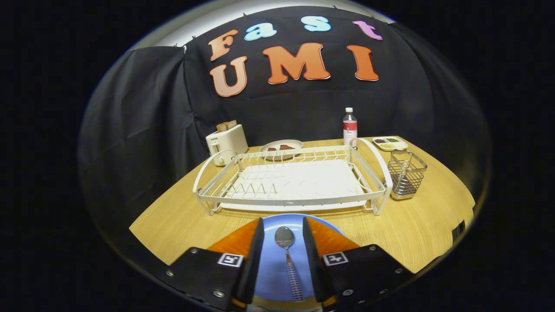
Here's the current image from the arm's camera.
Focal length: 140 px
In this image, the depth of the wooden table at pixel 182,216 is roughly 292mm.
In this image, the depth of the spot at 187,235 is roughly 231mm.
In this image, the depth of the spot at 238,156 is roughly 463mm.
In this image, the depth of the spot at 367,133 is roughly 703mm.
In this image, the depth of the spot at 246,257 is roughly 73mm.
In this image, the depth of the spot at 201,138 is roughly 884mm.
